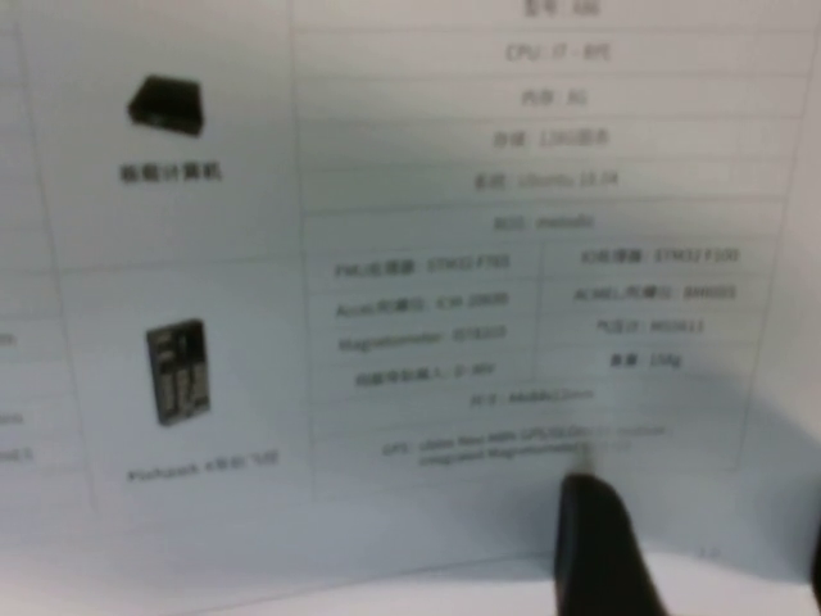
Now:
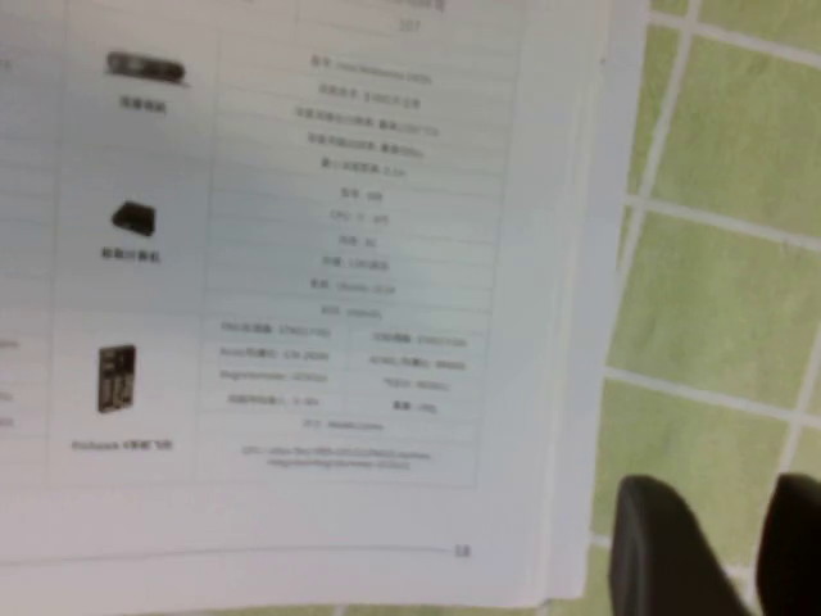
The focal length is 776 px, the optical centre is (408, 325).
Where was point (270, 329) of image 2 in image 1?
[412, 266]
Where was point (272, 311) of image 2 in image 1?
[416, 235]
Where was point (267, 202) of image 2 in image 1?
[396, 49]
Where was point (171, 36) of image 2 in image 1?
out of view
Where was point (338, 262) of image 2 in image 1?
[520, 140]
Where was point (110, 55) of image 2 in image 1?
out of view
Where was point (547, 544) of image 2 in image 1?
out of view
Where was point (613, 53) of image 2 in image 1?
out of view
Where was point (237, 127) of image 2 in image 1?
out of view
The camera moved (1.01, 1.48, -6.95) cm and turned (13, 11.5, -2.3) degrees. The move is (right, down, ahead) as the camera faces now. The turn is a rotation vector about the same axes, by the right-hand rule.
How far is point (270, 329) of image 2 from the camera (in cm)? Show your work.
In image 1: (412, 266)
Lens distortion: small
Corrected for the turn = (412, 266) rotated by (-13, -11.5, 2.3) degrees = (252, 441)
Disparity in y = 441 - 329 = 112 px
Pixels from centre = 441 - 325 = 116 px
Depth = (focal length · move down - pixels from centre · move ahead) / disparity = (776 · 1.48 - 116 · (-6.95)) / 112 = (1148.48 - (-806.2)) / 112 = 1954.68 / 112 = 17.5 cm
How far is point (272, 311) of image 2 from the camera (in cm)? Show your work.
In image 1: (416, 235)
Lens distortion: small
Corrected for the turn = (416, 235) rotated by (-13, -11.5, 2.3) degrees = (258, 410)
Disparity in y = 410 - 311 = 99 px
Pixels from centre = 410 - 325 = 85 px
Depth = (focal length · move down - pixels from centre · move ahead) / disparity = (776 · 1.48 - 85 · (-6.95)) / 99 = (1148.48 - (-590.75)) / 99 = 1739.23 / 99 = 17.6 cm
